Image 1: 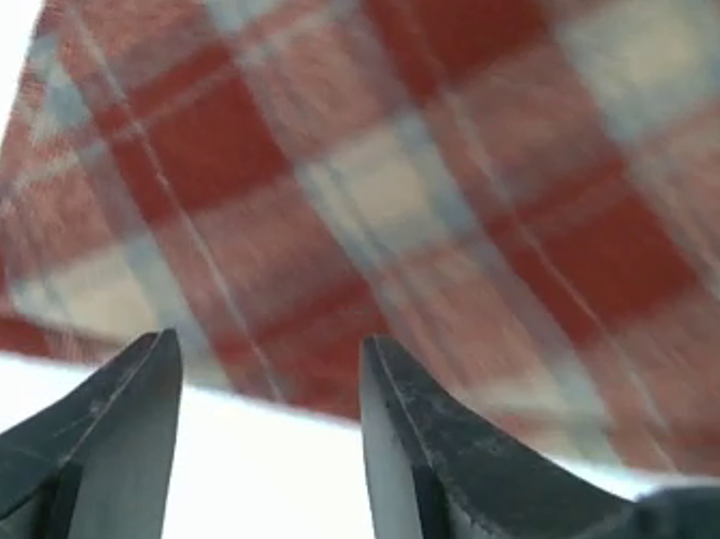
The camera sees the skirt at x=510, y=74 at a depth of 27.2 cm.
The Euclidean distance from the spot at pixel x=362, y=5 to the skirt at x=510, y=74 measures 5.2 cm.
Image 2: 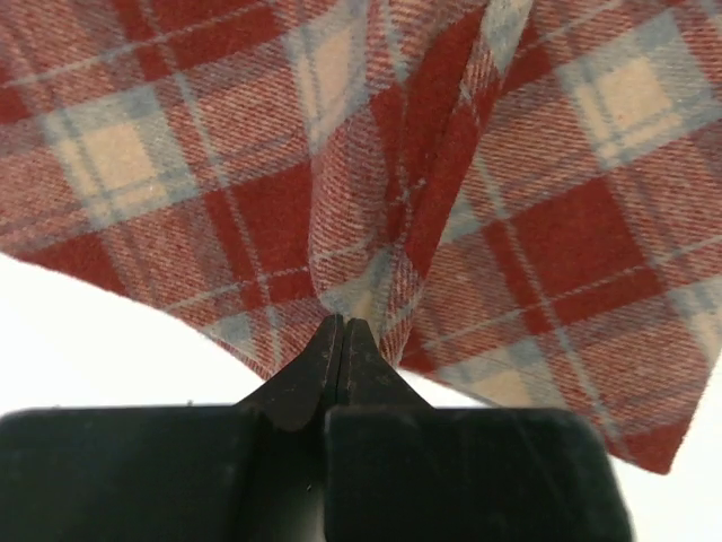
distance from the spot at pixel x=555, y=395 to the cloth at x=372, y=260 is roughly 8.7 cm
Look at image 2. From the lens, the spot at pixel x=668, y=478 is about 19.8 cm away.
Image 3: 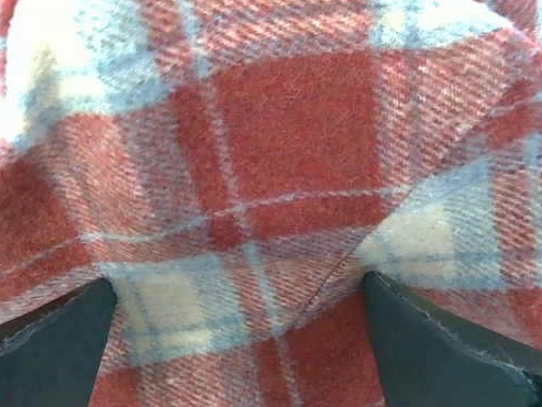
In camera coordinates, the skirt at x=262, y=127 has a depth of 12.7 cm.
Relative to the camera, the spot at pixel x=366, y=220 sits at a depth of 13.4 cm.
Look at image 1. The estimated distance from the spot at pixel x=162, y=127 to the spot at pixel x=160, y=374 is 15.4 cm.
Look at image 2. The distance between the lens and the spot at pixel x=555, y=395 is 16.8 cm.
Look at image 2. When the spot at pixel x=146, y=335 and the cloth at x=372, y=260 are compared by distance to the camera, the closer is the cloth at x=372, y=260.
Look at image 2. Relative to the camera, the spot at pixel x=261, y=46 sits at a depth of 16.3 cm.
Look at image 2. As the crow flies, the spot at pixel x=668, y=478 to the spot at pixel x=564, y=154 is 15.6 cm.
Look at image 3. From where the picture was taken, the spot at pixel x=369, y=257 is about 14.0 cm away.
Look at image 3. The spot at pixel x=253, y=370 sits 15.3 cm from the camera.
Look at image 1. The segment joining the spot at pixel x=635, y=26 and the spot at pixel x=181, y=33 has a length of 14.6 cm.
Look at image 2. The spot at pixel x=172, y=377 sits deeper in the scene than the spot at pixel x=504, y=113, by 4.9 cm.
